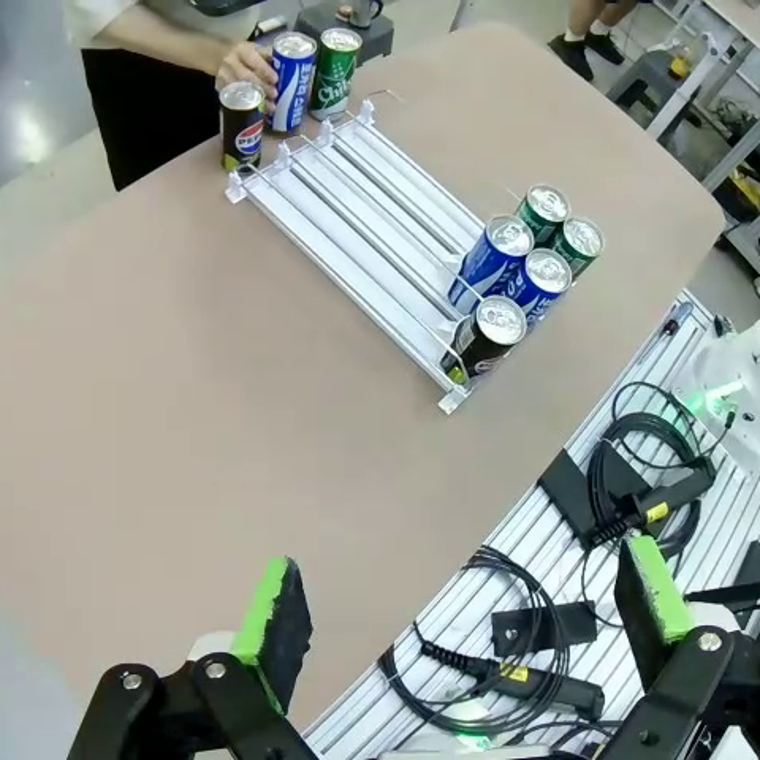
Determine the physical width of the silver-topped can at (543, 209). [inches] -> Around 2 in, I'd say.
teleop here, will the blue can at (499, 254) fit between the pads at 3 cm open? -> no
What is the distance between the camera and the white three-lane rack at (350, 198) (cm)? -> About 69 cm.
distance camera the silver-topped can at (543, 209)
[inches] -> I'd estimate 23 in.
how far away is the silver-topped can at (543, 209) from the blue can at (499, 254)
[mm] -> My estimate is 84 mm.
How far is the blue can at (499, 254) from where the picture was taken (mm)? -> About 552 mm from the camera.
